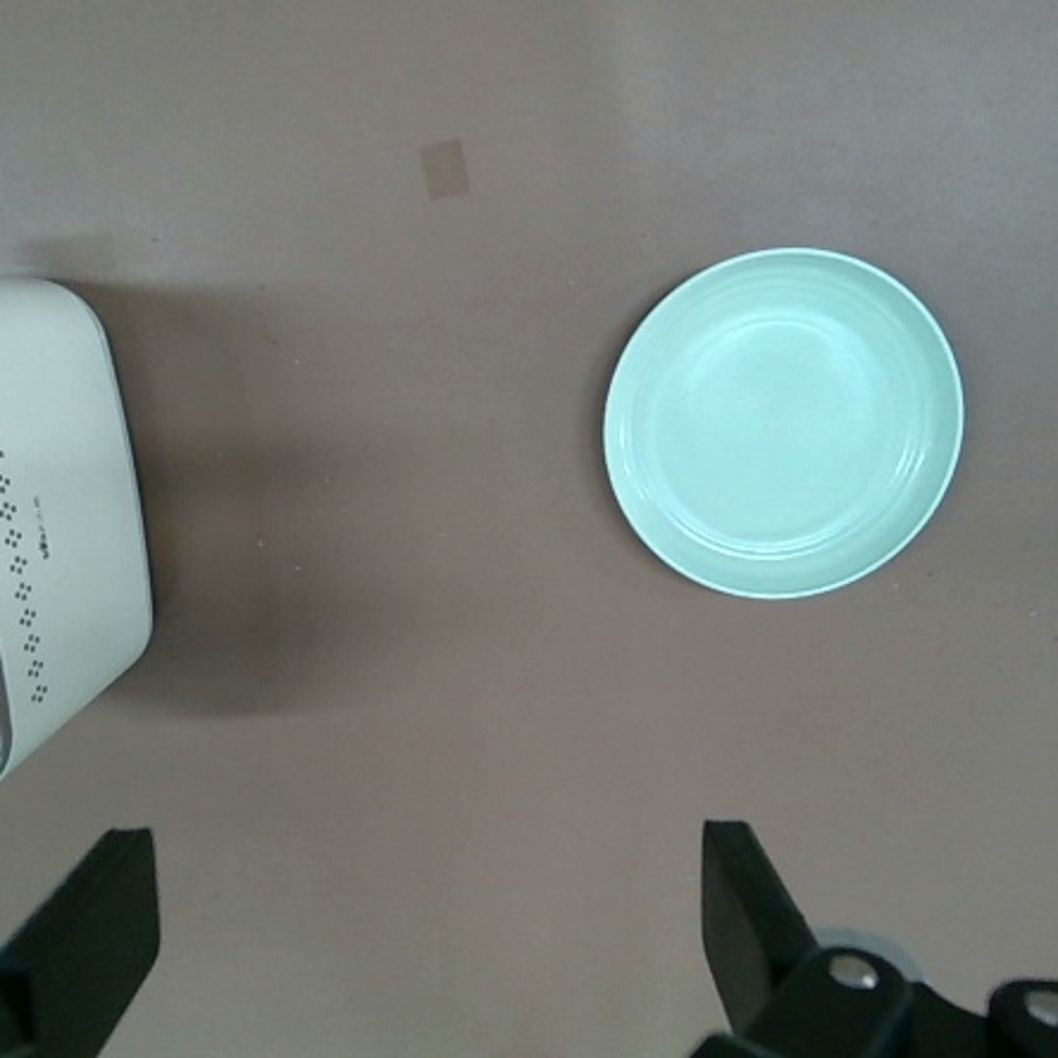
1. what sideways direction should the mint-green plate at 785,396 move in to be centred in the image horizontally?
Left.
2. Do you think the mint-green plate at 785,396 is too wide for the gripper fingers if they open to 15 inches?
No.
